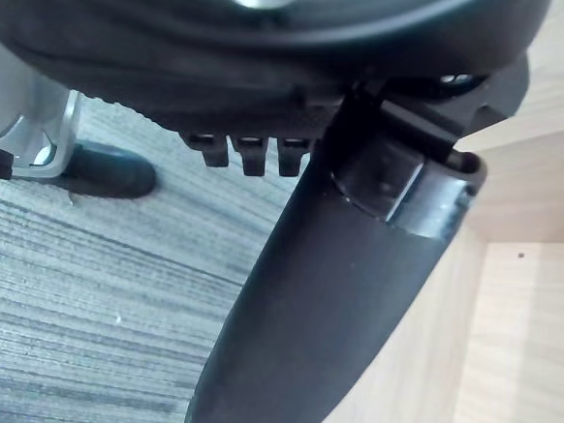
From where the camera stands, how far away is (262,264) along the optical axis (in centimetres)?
6.4

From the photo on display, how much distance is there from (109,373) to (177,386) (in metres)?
0.097

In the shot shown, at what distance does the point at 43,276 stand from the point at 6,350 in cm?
9.7

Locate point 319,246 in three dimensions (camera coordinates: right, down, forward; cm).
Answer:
(0.7, 0.7, 5.4)

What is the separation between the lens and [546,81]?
30.7 centimetres

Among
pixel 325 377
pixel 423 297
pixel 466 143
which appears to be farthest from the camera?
pixel 423 297

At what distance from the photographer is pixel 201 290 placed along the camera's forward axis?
1.536 feet

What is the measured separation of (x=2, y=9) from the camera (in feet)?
0.128

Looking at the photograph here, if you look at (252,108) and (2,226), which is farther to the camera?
(2,226)

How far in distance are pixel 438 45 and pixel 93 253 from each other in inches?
18.67

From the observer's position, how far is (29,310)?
0.378m

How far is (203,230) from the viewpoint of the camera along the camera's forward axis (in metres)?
0.479

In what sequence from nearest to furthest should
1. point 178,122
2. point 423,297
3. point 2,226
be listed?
point 178,122
point 2,226
point 423,297

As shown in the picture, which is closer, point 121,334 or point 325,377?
point 325,377

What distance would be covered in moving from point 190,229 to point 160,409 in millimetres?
270

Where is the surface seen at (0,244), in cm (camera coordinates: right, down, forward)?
(-34.9, 4.1, 37.2)

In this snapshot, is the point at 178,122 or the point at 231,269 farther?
the point at 231,269

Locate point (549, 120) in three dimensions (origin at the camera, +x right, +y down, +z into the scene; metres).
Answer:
(0.322, -0.110, 0.335)

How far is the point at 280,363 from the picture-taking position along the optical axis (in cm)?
6.1

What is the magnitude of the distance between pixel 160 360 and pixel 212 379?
43.9cm

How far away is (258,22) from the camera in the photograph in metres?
0.039

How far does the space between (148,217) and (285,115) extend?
429 mm

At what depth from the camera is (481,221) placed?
0.562 meters
